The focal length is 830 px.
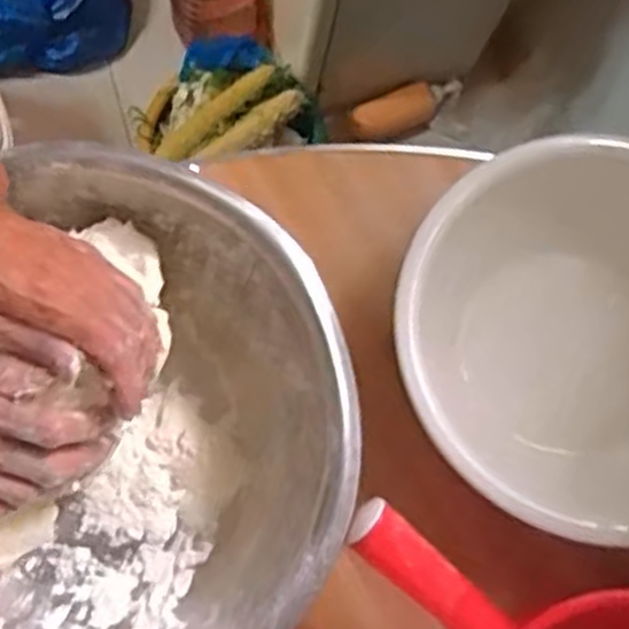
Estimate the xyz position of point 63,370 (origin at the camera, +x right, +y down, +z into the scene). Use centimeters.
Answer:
(-14.1, 3.1, 45.1)

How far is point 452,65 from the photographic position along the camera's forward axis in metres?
1.41

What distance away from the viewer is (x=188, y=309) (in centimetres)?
63.4

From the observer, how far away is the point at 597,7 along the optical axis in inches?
49.20

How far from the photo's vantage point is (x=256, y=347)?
606 mm

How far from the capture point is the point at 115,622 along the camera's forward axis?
1.854 feet

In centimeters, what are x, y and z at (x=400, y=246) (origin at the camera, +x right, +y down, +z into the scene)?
(6.3, -5.3, 66.5)

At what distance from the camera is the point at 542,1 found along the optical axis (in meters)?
1.28

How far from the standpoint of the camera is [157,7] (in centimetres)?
150.8

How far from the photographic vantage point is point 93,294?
0.47 m

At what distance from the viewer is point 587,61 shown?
131.5 centimetres
